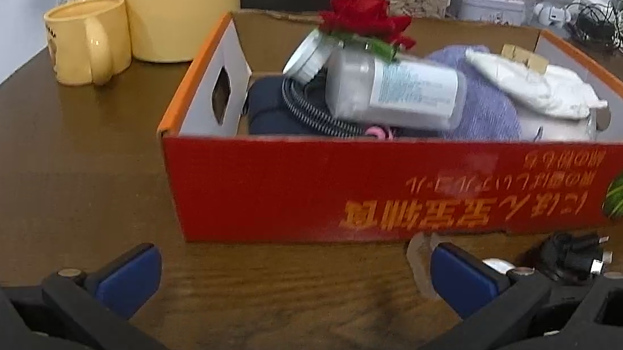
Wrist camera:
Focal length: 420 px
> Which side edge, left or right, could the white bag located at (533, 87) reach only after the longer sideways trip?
left
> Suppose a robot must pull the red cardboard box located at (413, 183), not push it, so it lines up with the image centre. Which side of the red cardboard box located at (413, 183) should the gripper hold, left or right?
left
